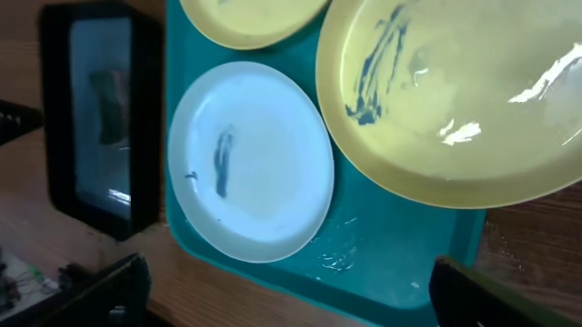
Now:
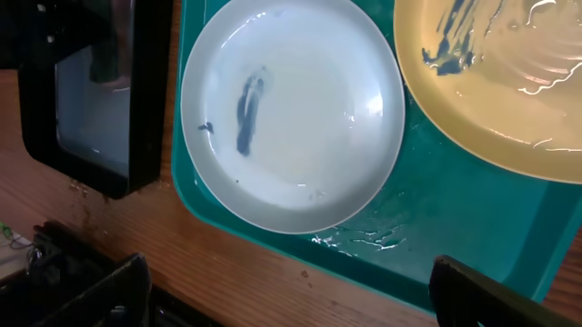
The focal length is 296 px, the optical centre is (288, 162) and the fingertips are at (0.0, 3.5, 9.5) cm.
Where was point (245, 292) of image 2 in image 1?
[234, 319]
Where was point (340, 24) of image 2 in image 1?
[283, 90]
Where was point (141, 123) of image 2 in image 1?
[138, 175]
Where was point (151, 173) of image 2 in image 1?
[151, 215]
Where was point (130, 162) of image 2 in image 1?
[131, 206]
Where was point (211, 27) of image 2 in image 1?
[189, 95]
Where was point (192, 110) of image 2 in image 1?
[179, 162]
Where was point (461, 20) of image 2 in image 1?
[369, 82]
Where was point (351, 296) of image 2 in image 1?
[320, 317]
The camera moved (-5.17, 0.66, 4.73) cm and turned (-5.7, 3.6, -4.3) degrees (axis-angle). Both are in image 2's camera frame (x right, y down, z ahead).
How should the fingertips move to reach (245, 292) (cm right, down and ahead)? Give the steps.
In image 1: (234, 319)
Lens distortion: small
Corrected for the turn = (234, 319) rotated by (5.7, -3.6, 4.3) degrees = (207, 280)
Parallax in x = 207 - 245 = -38 px
Pixels from centre = 207 - 288 = -81 px
Depth = (focal length * move right - pixels from centre * move ahead) / parallax = (296 * (-5.17) - (-81) * 4.73) / (-38) = (-1530.32 - (-383.13)) / (-38) = -1147.19 / (-38) = 30.2 cm
Right of the camera ~ -4.5 cm
Down from the camera ~ 13.5 cm
From the fingertips = (right, down, depth) - fingertips = (-4.5, 13.5, 30.2) - (0.0, 3.5, 9.5) = (-4.5, 10.0, 20.7) cm
Would closing now pinch that exact spot? no
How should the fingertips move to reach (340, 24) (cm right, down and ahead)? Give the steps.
In image 1: (283, 90)
Lens distortion: small
Corrected for the turn = (283, 90) rotated by (5.7, -3.6, 4.3) degrees = (271, 57)
Parallax in x = 271 - 340 = -69 px
Pixels from centre = 271 - 288 = -17 px
Depth = (focal length * move right - pixels from centre * move ahead) / parallax = (296 * (-5.17) - (-17) * 4.73) / (-69) = (-1530.32 - (-80.41)) / (-69) = -1449.91 / (-69) = 21.0 cm
Right of the camera = (x - centre x) * depth / focal length = (340 - 288) * 21.0 / 296 = 3.7 cm
Down from the camera = (y - centre y) * depth / focal length = (24 - 162) * 21.0 / 296 = -9.8 cm
From the fingertips = (right, down, depth) - fingertips = (3.7, -9.8, 21.0) - (0.0, 3.5, 9.5) = (3.7, -13.3, 11.5) cm
Would closing now pinch that exact spot? no
